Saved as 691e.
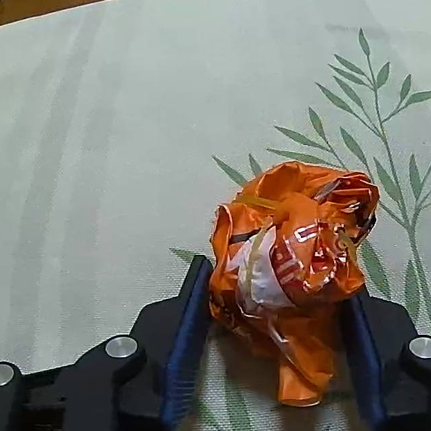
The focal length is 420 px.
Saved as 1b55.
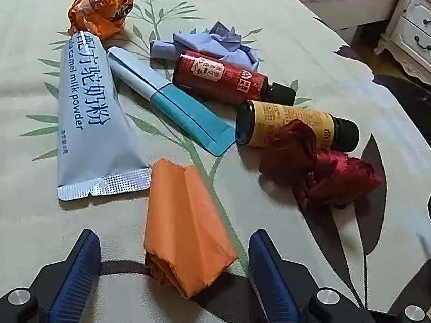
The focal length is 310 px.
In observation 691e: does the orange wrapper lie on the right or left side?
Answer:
right
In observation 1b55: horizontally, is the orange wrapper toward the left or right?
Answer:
left
